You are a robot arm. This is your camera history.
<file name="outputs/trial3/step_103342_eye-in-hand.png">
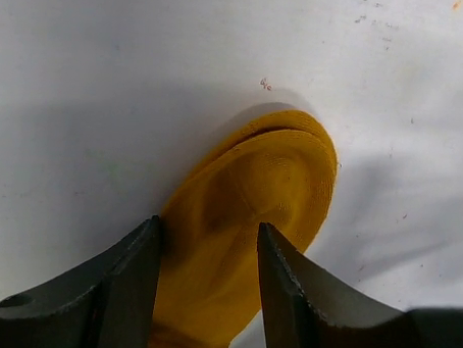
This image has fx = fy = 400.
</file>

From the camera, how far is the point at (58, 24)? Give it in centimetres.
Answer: 10.6 centimeters.
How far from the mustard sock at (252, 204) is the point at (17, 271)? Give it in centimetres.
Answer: 8.9 centimeters.
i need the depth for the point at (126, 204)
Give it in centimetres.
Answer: 14.1 centimeters.
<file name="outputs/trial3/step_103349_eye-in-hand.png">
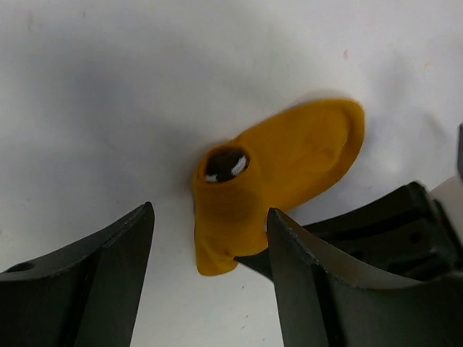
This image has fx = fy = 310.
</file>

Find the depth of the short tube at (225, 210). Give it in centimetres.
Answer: 18.0 centimeters.
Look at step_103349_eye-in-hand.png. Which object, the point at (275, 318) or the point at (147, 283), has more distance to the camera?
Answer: The point at (275, 318).
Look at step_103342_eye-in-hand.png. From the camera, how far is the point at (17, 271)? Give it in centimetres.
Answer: 13.1 centimeters.
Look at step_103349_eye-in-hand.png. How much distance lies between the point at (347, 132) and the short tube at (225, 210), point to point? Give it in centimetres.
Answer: 12.5 centimeters.
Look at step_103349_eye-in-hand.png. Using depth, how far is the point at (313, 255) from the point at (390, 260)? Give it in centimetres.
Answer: 11.3 centimeters.
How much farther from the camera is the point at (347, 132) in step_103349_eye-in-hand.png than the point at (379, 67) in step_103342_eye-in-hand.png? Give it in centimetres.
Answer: 6.7 centimeters.
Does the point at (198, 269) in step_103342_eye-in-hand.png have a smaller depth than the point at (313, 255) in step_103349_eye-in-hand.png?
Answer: No.
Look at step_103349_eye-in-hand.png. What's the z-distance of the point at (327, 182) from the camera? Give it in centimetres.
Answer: 25.5 centimeters.
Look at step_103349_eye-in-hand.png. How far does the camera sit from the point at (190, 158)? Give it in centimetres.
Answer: 18.7 centimeters.
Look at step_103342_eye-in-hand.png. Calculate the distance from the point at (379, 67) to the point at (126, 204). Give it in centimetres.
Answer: 12.2 centimeters.
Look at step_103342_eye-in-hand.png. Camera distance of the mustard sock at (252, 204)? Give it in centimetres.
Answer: 16.4 centimeters.
